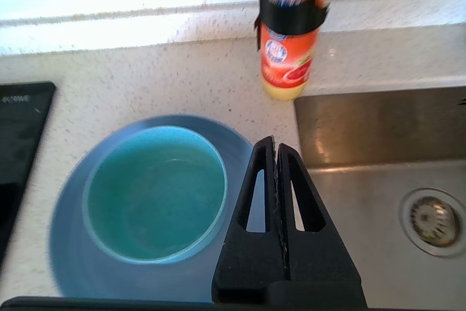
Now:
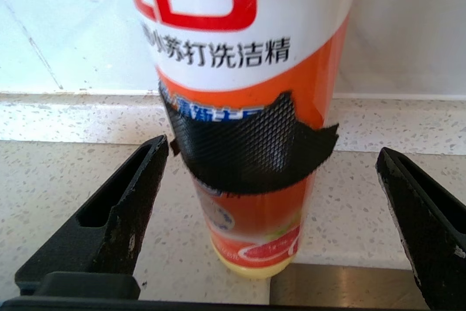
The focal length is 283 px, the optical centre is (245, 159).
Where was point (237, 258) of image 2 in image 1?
[281, 82]
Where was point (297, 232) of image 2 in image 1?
[310, 64]
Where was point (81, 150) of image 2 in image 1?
[158, 48]
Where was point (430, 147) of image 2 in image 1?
[378, 24]
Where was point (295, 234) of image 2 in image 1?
[308, 66]
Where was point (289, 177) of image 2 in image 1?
[312, 26]
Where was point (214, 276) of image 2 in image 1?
[265, 102]
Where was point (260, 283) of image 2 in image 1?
[289, 102]
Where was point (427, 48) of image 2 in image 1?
out of view
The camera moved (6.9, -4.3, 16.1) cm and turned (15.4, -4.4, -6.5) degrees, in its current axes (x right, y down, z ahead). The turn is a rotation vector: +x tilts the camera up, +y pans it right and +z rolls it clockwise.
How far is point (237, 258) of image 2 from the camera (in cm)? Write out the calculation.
Match in image 1: (281, 82)
Lens distortion: small
With the camera's turn undone = (281, 82) rotated by (-15.4, 4.4, 6.5) degrees = (306, 165)
Shift in y = 165 − 258 = -93 px
Pixels from centre = 165 − 159 = 6 px
Depth = (focal length × move down − pixels from centre × move ahead) ÷ shift = (283 × (-4.3) − 6 × 16.1) ÷ (-93) = (-1216.9 − 96.6) ÷ (-93) = -1313.5 ÷ (-93) = 14.1 cm
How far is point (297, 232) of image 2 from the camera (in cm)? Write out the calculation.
Match in image 1: (310, 64)
Lens distortion: small
With the camera's turn undone = (310, 64) rotated by (-15.4, 4.4, 6.5) degrees = (336, 151)
Shift in y = 151 − 232 = -81 px
Pixels from centre = 151 − 159 = -8 px
Depth = (focal length × move down − pixels from centre × move ahead) ÷ shift = (283 × (-4.3) − (-8) × 16.1) ÷ (-81) = (-1216.9 − (-128.8)) ÷ (-81) = -1088.1 ÷ (-81) = 13.4 cm
